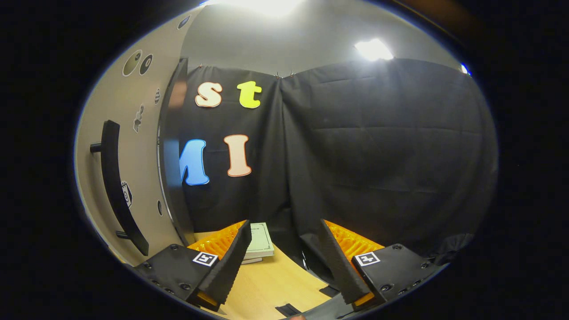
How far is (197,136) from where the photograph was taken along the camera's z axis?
0.777 metres

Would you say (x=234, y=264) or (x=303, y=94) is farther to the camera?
(x=303, y=94)

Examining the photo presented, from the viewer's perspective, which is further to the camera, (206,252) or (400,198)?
(400,198)

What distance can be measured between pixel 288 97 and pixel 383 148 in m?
0.729

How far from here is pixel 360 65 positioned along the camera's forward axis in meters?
0.614

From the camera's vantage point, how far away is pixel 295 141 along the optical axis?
0.908 meters

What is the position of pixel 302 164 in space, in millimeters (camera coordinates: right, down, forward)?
(111, 11, 904)

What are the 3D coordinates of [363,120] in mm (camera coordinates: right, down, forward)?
(427, -263, 662)

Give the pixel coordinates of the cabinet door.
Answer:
(134, 146)

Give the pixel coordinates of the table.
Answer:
(271, 284)

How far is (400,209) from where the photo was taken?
0.534 meters

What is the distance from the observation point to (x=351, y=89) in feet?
2.257

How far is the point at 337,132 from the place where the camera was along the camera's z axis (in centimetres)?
77.1

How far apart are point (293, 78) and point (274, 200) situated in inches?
41.16

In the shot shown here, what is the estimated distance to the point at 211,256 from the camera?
6.4 cm

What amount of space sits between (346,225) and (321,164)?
464 mm

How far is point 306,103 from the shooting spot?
2.925ft

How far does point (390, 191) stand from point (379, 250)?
71.4cm

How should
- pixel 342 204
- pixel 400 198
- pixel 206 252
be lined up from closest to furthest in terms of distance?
pixel 206 252
pixel 400 198
pixel 342 204
